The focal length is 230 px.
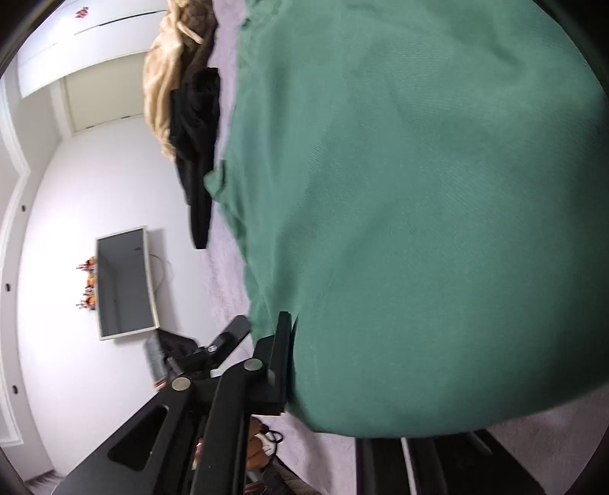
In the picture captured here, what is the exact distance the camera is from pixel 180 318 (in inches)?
49.51

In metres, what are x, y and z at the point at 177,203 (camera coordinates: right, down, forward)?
(-0.923, -0.433, 1.575)

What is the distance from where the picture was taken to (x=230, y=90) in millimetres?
272

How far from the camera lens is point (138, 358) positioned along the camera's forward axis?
3.421 ft

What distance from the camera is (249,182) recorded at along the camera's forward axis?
19.2 centimetres

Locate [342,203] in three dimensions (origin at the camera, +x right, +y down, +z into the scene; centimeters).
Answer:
(1.7, -2.3, 9.1)

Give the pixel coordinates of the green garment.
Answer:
[418, 228]

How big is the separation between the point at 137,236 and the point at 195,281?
527mm

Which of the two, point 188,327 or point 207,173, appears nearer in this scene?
point 207,173

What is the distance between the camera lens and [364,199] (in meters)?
0.079

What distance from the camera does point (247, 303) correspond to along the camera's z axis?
0.359 m

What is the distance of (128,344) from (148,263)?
52.7 centimetres

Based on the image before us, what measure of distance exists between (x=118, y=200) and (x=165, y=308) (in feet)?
3.202

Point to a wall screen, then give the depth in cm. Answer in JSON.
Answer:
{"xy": [126, 281], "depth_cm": 116.1}

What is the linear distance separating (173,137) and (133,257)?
124.0cm

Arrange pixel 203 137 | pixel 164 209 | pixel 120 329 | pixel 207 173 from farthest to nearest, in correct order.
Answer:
pixel 164 209 > pixel 120 329 > pixel 207 173 > pixel 203 137

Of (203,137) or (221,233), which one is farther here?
(221,233)

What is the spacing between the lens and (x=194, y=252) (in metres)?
1.470

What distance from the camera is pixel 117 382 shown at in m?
0.912
